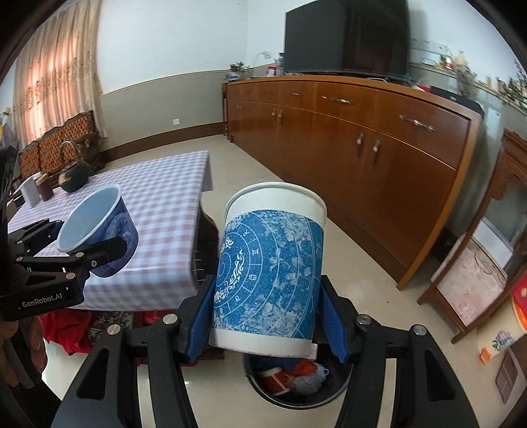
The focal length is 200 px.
**More than 9 centimeters wide: is that true of the paper cup at (267, 280)? (Y/N)**
N

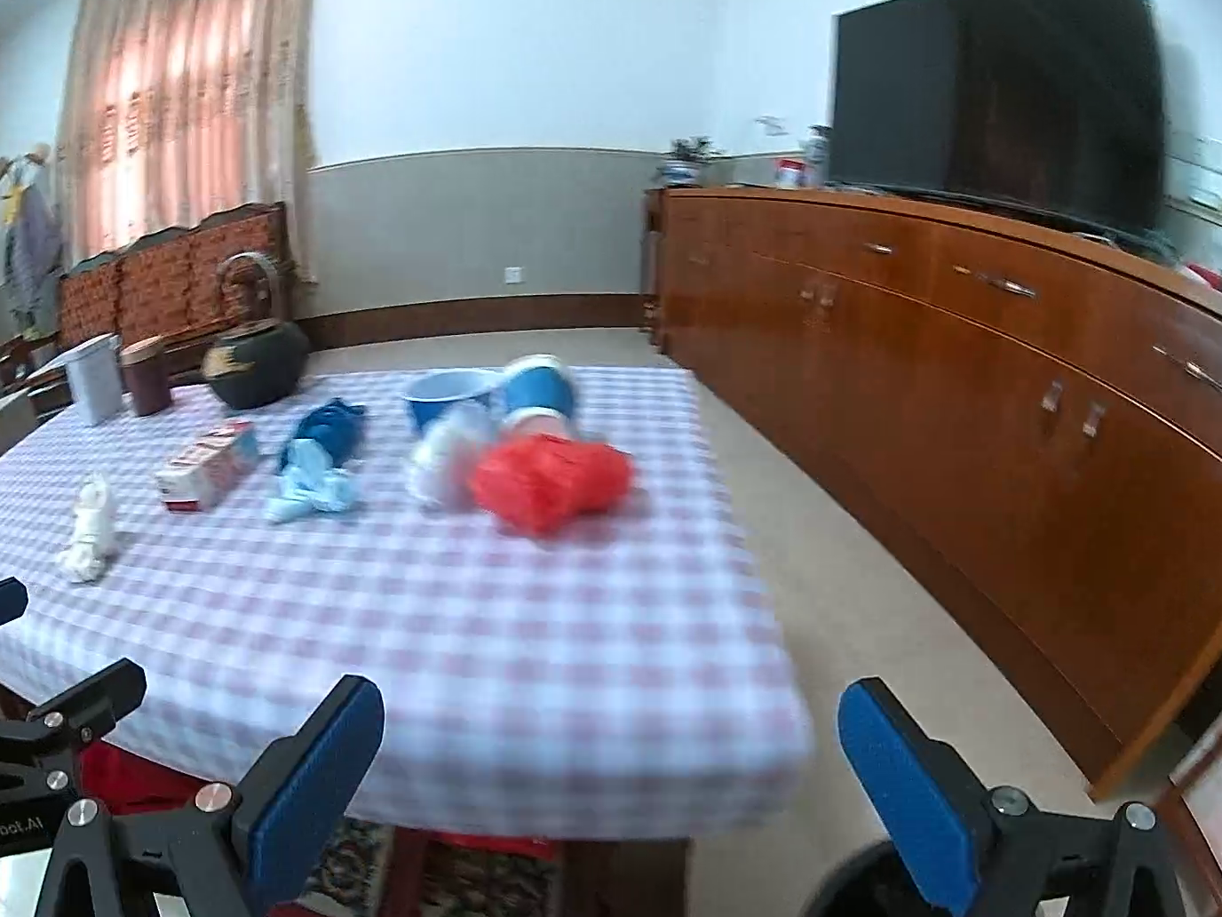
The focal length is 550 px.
**More than 10 centimeters wide: is that true of the red plastic bag? (Y/N)**
N

